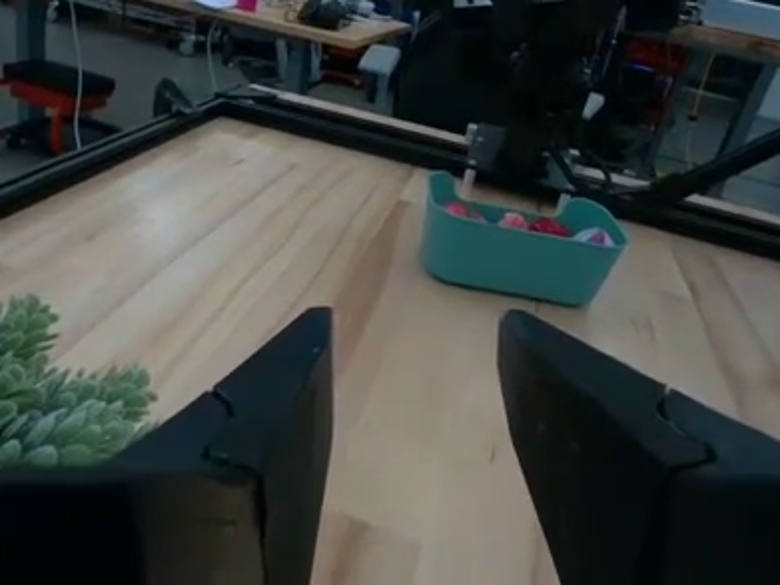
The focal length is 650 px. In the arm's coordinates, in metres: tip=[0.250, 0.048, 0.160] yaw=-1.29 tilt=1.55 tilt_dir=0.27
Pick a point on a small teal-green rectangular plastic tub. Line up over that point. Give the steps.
Small teal-green rectangular plastic tub: at (541, 266)
Where the gripper would land: below the picture
Gap right in the picture ≈ 0.154 m
Gap up in the picture ≈ 0.348 m
Picture right, in the arm's axes = (cos(yaw), sin(yaw)) = (cos(-1.29), sin(-1.29)) = (0.277, -0.961)
Picture up, in the arm's axes = (-sin(yaw), cos(yaw)) = (0.961, 0.277)
Move = gap right * picture right + gap up * picture up = 0.154 * (0.277, -0.961) + 0.348 * (0.961, 0.277) = (0.377, -0.052) m
Goal = tip + move = (0.250, 0.048) + (0.377, -0.052) = (0.627, -0.004) m
Distance to move = sqrt(0.377^2 + (-0.052)^2) = 0.381 m
Already lined up (within 0.02 m)? 0.381 >= 0.02, so no
